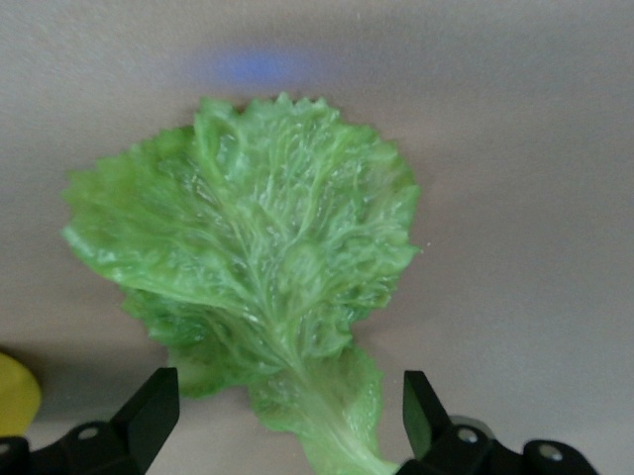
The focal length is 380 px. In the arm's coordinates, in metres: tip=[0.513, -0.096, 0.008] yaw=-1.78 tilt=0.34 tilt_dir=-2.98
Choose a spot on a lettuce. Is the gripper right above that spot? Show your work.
Lettuce: at (250, 230)
Going straight down, the gripper lands at: (294, 378)
Error right in the picture: about -0.012 m
Error up in the picture: about 0.072 m
Picture right, in the arm's axes = (cos(yaw), sin(yaw)) = (cos(-1.78), sin(-1.78)) = (-0.208, -0.978)
Picture up, in the arm's axes = (-sin(yaw), cos(yaw)) = (0.978, -0.208)
Move = error right * picture right + error up * picture up = -0.012 * (-0.208, -0.978) + 0.072 * (0.978, -0.208) = (0.073, -0.003) m
Goal = tip + move = (0.513, -0.096) + (0.073, -0.003) = (0.586, -0.099) m
Distance to move = sqrt(0.073^2 + (-0.003)^2) = 0.073 m
Lined up (within 0.02 m)? 0.073 >= 0.02, so no
